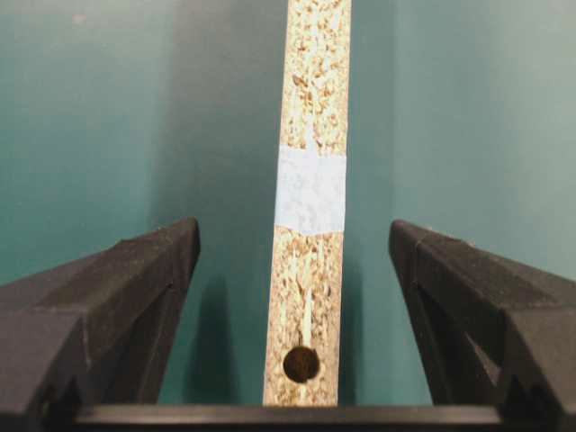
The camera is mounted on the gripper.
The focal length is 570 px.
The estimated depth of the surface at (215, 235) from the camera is 6.1 inches.
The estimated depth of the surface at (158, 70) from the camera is 6.5 inches.
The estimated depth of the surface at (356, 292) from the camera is 5.9 inches.
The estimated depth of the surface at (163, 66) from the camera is 6.5 inches.
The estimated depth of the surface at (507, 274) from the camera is 3.8 inches.
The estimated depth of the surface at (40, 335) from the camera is 2.8 inches.
